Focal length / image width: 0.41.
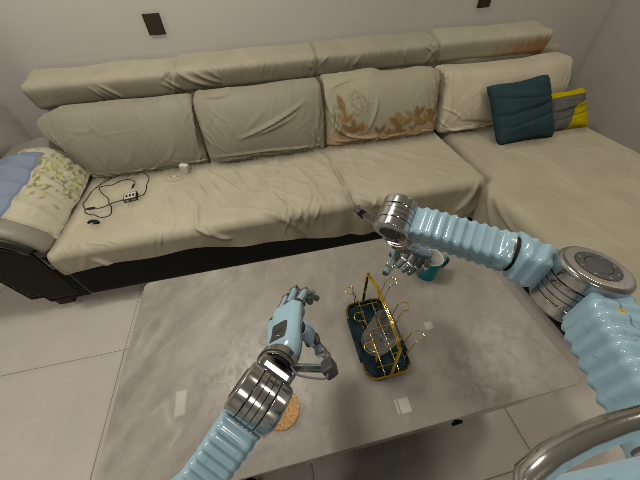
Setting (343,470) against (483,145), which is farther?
(483,145)

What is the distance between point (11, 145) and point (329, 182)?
1.861 metres

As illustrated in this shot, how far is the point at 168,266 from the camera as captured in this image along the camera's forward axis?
58.98 inches

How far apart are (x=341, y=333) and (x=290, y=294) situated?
0.391 m

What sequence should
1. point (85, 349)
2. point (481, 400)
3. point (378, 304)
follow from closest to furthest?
point (481, 400) < point (378, 304) < point (85, 349)

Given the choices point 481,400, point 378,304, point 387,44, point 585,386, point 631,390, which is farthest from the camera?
point 387,44

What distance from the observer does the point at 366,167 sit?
161.7cm

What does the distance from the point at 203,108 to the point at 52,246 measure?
3.224 ft

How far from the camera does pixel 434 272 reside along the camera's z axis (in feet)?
3.231

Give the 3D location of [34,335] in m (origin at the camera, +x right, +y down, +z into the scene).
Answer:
(-1.455, 0.487, 1.422)

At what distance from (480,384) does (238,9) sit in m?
2.061

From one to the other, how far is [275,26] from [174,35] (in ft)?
1.872

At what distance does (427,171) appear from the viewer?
1572 mm

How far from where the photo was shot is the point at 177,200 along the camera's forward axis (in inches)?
57.67

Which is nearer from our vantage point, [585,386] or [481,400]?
[481,400]

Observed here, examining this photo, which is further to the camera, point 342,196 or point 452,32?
point 452,32

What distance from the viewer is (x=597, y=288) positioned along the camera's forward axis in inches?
14.50

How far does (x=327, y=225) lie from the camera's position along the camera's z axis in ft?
4.838

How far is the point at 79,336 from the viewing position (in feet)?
4.625

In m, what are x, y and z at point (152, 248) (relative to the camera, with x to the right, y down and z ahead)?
(-0.801, 0.041, 1.334)

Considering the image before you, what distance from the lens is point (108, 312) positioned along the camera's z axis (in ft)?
4.916

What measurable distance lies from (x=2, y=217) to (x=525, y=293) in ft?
8.200

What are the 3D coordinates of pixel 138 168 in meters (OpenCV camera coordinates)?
(-1.053, -0.415, 1.618)
